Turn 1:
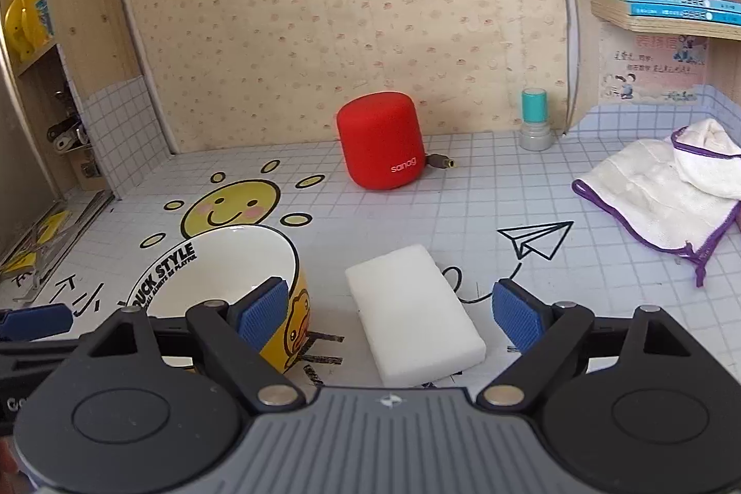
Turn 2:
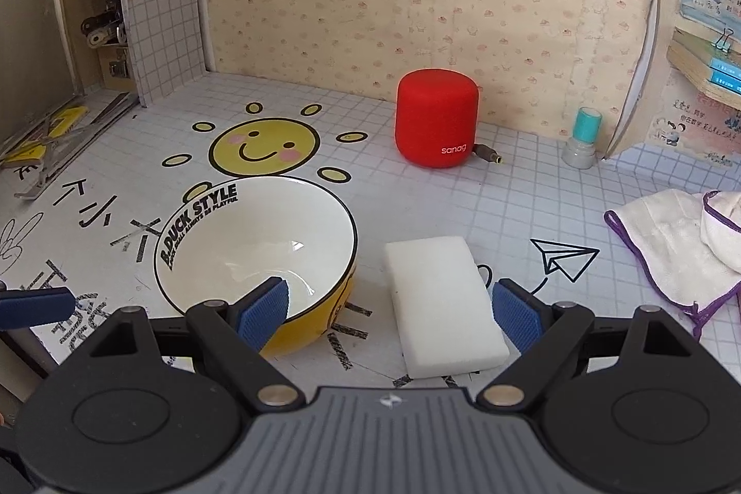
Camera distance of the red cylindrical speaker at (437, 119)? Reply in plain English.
Looks like 33.7 centimetres.
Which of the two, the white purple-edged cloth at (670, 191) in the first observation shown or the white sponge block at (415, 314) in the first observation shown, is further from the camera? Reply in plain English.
The farther one is the white purple-edged cloth.
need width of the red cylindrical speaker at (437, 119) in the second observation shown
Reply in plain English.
I'd put it at 7.5 centimetres.
